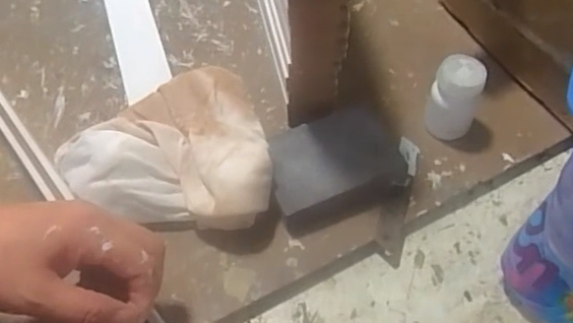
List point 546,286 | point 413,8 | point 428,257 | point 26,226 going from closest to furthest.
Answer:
point 26,226 < point 546,286 < point 428,257 < point 413,8

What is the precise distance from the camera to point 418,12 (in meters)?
0.537

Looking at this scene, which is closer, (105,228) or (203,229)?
(105,228)

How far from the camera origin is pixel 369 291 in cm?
39.0

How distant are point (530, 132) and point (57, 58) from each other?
1.425ft

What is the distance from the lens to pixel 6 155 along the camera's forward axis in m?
0.465

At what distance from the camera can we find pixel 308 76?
40.9 cm

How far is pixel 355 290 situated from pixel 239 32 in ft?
0.908

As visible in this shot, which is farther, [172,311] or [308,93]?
[308,93]

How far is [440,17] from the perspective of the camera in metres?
0.529

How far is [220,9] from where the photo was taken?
1.835 ft

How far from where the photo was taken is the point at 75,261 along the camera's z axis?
0.931 feet

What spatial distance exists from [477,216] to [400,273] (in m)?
0.078

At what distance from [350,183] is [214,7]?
0.880ft

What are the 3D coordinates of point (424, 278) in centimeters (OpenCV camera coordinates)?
(9.9, 8.4, 39.4)

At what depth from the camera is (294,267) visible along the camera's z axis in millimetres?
387

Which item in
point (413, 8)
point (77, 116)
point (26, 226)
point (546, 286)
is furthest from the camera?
point (413, 8)

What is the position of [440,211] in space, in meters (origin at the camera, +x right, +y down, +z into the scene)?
(0.116, 0.038, 0.414)

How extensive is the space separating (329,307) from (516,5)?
27.9 centimetres

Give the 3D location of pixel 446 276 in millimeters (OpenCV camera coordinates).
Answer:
(115, 82, 394)

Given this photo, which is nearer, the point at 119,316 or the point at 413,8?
the point at 119,316

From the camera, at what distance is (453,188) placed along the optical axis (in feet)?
1.367
